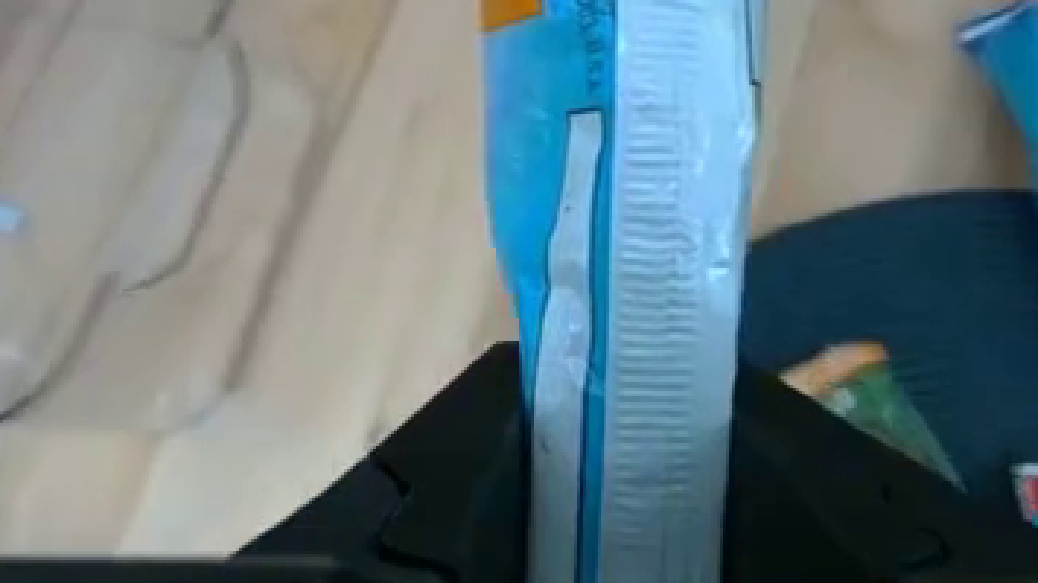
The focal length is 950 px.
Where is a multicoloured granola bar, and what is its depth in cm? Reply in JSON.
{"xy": [628, 126], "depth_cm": 8.5}
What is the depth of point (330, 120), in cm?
36.4
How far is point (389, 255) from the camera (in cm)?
34.3
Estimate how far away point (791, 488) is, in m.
0.07
